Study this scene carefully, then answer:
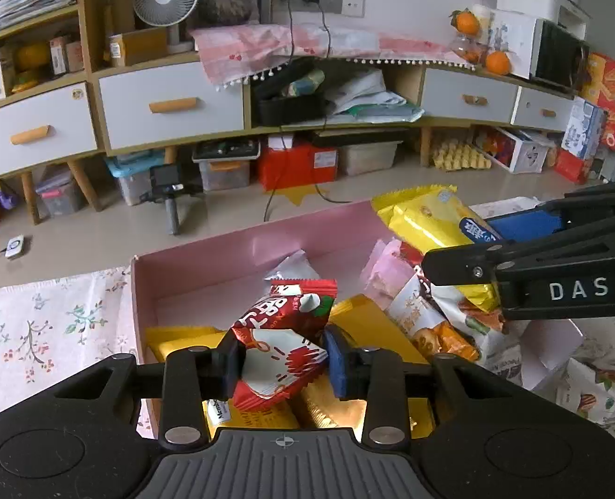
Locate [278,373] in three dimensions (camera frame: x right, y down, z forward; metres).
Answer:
(-0.011, 0.048, 0.129)

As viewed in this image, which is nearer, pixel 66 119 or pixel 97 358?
pixel 97 358

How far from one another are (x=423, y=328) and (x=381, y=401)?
4.87 inches

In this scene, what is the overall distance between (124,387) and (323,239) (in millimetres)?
223

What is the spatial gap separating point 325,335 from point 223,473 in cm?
9.2

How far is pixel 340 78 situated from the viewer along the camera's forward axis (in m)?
0.95

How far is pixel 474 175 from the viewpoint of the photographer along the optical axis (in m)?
1.21

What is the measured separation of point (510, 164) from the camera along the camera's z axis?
4.173 feet

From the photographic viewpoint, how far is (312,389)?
16.1 centimetres

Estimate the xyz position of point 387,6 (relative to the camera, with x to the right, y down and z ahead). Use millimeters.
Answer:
(299, -871, 1006)

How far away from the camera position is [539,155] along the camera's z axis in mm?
1259

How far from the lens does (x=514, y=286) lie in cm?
10.8

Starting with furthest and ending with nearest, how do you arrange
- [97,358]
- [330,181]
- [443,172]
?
[443,172] > [330,181] > [97,358]

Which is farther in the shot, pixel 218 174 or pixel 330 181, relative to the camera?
pixel 330 181

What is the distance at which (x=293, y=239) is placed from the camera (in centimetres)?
27.1

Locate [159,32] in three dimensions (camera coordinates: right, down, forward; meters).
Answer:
(-0.357, -0.540, 0.684)

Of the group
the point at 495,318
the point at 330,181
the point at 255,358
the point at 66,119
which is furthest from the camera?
the point at 330,181

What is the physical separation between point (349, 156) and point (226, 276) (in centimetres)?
88.6

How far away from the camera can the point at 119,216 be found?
0.88 meters

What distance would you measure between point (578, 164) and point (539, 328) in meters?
1.60

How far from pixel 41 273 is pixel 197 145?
1.794 ft

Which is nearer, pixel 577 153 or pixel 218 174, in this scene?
pixel 218 174

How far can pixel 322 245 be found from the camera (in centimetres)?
28.6
